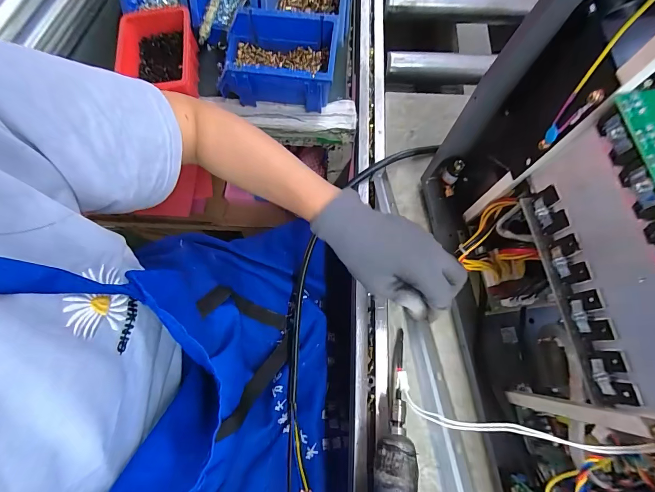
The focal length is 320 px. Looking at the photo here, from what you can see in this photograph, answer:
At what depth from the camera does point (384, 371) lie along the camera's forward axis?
41.7cm

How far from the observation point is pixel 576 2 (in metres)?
0.24

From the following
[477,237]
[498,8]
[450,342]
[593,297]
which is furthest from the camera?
[498,8]

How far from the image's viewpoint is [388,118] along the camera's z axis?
1.662ft

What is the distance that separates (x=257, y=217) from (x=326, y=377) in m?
0.46

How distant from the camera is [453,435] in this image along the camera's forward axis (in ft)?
0.79

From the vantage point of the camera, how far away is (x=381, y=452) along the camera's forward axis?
0.32 metres

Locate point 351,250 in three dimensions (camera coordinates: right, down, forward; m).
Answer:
(0.022, 0.005, 0.301)

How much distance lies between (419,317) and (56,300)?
0.28m

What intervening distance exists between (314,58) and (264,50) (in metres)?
0.08

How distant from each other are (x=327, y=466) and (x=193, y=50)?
2.079 feet

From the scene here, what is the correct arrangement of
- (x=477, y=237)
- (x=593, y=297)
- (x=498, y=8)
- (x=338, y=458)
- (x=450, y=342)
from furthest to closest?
(x=498, y=8) → (x=338, y=458) → (x=450, y=342) → (x=477, y=237) → (x=593, y=297)

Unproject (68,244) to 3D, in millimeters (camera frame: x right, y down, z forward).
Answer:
(-156, -1, 192)

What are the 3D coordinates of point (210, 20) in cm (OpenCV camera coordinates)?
(-17.3, -33.1, 47.6)

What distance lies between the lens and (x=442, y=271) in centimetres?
28.3

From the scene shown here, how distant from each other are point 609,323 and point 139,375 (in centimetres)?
37.3

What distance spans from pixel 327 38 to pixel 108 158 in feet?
1.16

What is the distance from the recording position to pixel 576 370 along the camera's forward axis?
1.034ft

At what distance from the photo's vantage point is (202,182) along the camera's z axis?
820 millimetres

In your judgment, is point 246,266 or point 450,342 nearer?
point 450,342

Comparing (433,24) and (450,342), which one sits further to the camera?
(433,24)

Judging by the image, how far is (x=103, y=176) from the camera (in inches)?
8.94

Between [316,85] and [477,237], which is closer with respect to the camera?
[477,237]
